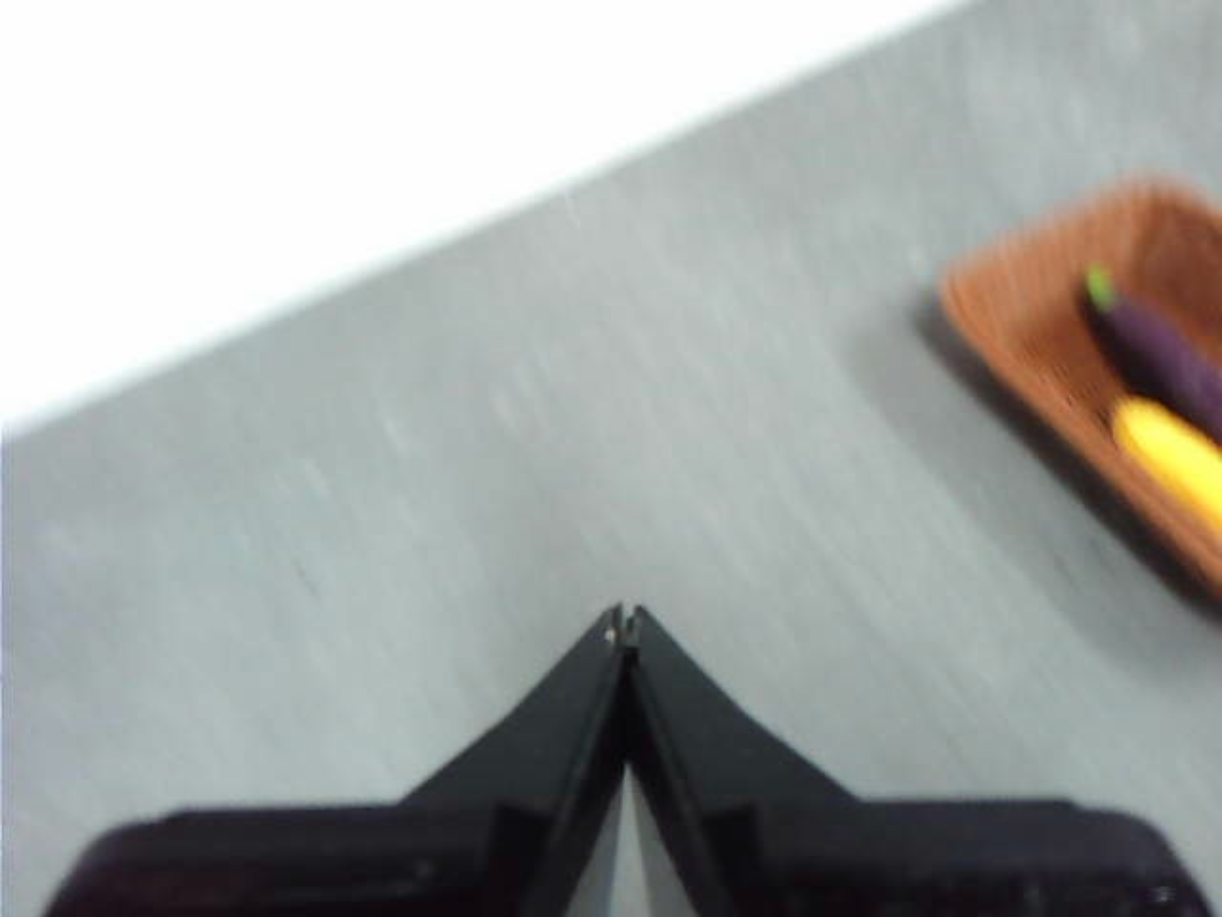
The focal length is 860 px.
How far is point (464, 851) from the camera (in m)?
0.053
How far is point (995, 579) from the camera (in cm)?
51.4
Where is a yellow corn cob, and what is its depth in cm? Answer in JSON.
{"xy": [1169, 447], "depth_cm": 48.5}
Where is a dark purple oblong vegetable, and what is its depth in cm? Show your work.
Position in the image: (1152, 354)
Edges: (1131, 384), (1176, 330)
Size in pixels = √((1176 - 1131)² + (384 - 330)²) = 70 px
Physical size ≈ 4.2 cm
Distance from the camera = focal length · physical size / size in pixels = 860 · 4.2 / 70 = 51.6 cm
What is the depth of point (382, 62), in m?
0.661
